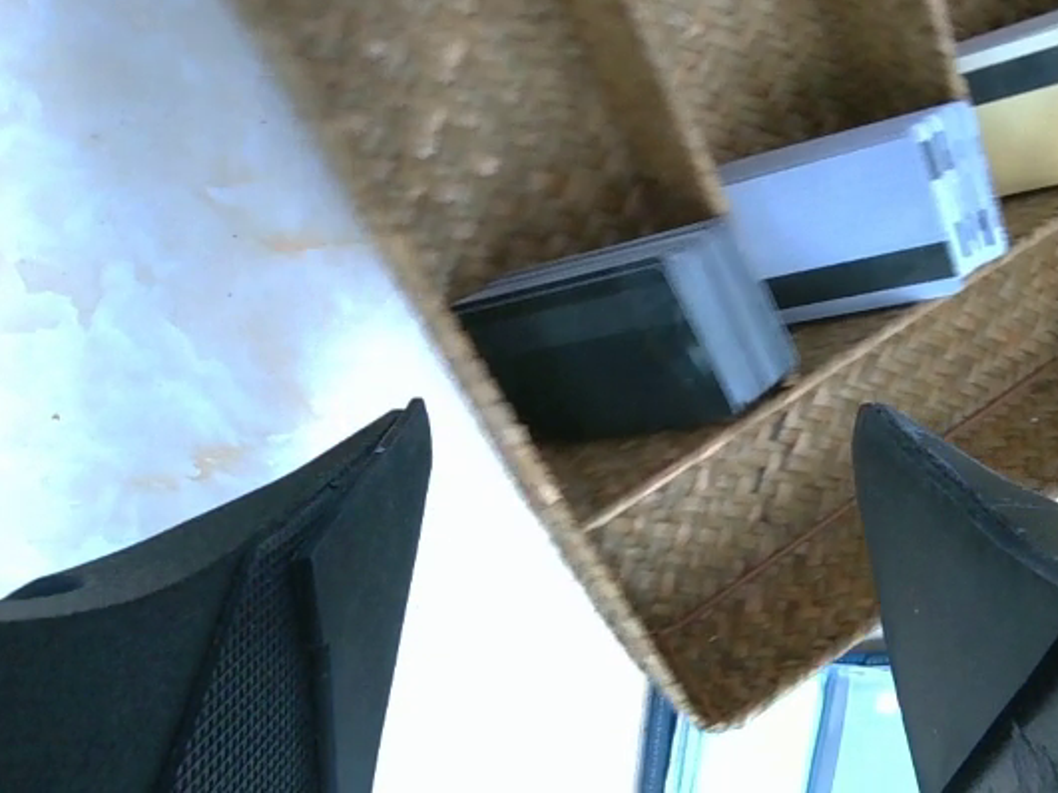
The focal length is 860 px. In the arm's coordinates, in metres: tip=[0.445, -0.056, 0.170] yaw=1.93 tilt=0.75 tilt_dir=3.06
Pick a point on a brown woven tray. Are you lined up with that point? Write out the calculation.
Brown woven tray: at (564, 16)
Spot straight below the gripper: (518, 323)
Error right in the picture ≈ 0.024 m
Error up in the picture ≈ 0.083 m
Picture right, in the arm's axes = (cos(yaw), sin(yaw)) = (cos(1.93), sin(1.93)) = (-0.352, 0.936)
Picture up, in the arm's axes = (-sin(yaw), cos(yaw)) = (-0.936, -0.352)
Move = error right · picture right + error up · picture up = 0.024 · (-0.352, 0.936) + 0.083 · (-0.936, -0.352) = (-0.086, -0.007) m
New position = tip + move = (0.445, -0.056) + (-0.086, -0.007) = (0.359, -0.063) m
Length of the move = √((-0.086)² + (-0.007)²) = 0.086 m
Lined up (within 0.02 m)? 0.086 ≥ 0.02, so no
